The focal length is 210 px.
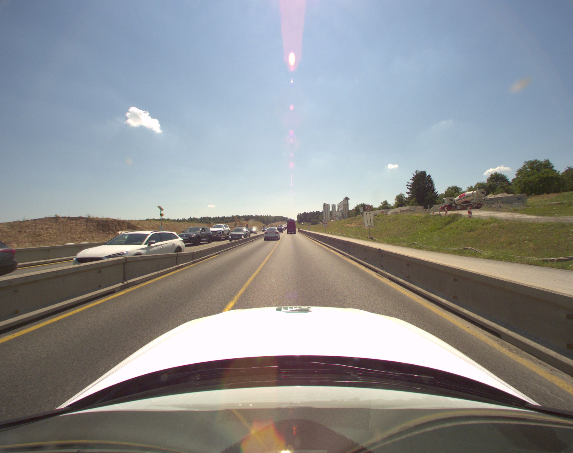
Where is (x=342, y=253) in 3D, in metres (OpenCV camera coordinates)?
(2.79, 1.48, 11.41)

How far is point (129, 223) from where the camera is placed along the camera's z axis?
55938mm

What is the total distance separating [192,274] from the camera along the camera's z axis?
23.3 feet

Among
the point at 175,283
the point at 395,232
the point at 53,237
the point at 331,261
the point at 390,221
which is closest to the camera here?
the point at 175,283

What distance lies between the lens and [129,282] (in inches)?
223

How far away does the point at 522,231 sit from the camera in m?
13.7

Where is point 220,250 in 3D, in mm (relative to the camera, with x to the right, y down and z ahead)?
(-4230, 1472, 12950)

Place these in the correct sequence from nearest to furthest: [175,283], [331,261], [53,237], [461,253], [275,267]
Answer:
[175,283] < [275,267] < [331,261] < [461,253] < [53,237]

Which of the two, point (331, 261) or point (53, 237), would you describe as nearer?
point (331, 261)

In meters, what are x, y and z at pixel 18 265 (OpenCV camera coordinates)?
(-8.43, 1.21, 6.64)

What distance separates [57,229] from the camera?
1769 inches

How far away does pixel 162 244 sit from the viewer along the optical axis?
9.05m

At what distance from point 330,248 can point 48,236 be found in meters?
57.5

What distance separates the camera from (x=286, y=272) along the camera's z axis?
7.19 metres

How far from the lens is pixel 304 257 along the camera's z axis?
1071cm

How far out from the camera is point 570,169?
2583 inches

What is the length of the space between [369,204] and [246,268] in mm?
23372

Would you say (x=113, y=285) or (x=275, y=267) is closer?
(x=113, y=285)

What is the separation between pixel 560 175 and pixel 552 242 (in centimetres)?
8889

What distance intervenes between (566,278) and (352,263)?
19.3 ft

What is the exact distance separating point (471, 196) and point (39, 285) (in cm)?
5810

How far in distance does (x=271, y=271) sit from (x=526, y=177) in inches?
3947

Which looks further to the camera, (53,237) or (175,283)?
(53,237)
